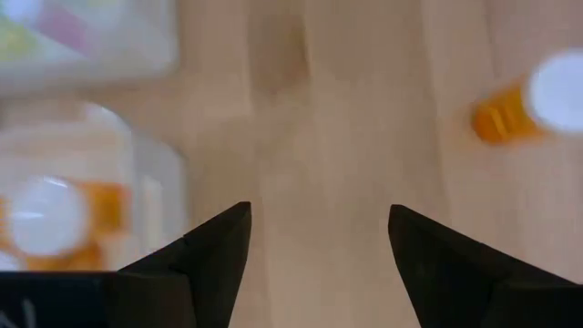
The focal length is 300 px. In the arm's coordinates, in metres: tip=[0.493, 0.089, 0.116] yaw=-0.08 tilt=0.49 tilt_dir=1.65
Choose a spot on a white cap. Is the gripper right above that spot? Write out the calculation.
White cap: at (47, 210)
Going straight down, the gripper lands at: (321, 212)
Gap right in the picture ≈ -0.156 m
Gap up in the picture ≈ 0.003 m
Picture right, in the arm's axes = (cos(yaw), sin(yaw)) = (cos(-0.08), sin(-0.08)) = (0.997, -0.080)
Picture up, in the arm's axes = (-sin(yaw), cos(yaw)) = (0.080, 0.997)
Move = gap right · picture right + gap up · picture up = -0.156 · (0.997, -0.080) + 0.003 · (0.080, 0.997) = (-0.155, 0.015) m
Goal = tip + move = (0.493, 0.089) + (-0.155, 0.015) = (0.338, 0.104) m
Length of the move = √((-0.155)² + 0.015²) = 0.156 m
Lined up (within 0.02 m)? 0.156 ≥ 0.02, so no
